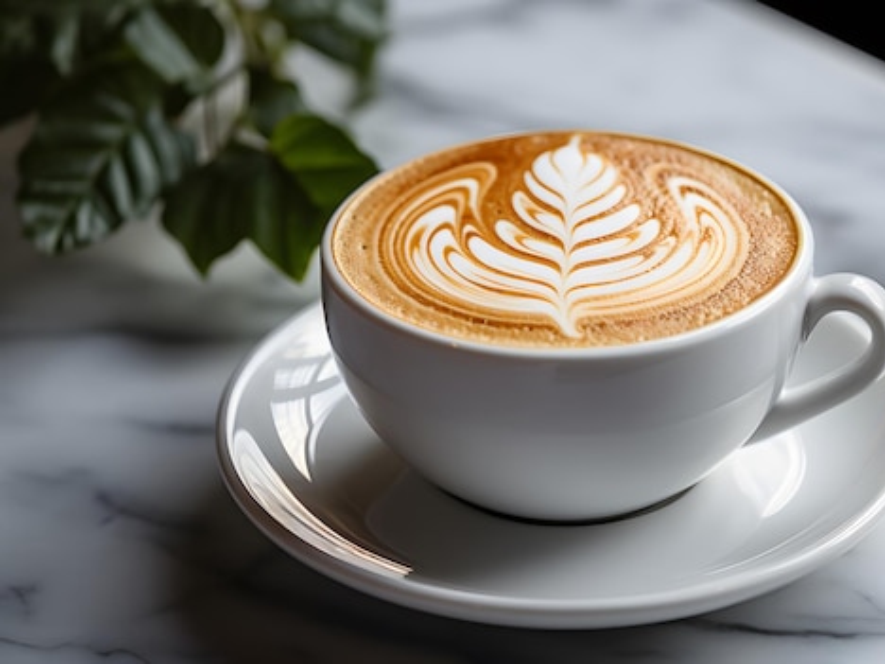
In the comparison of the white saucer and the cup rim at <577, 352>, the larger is the white saucer.
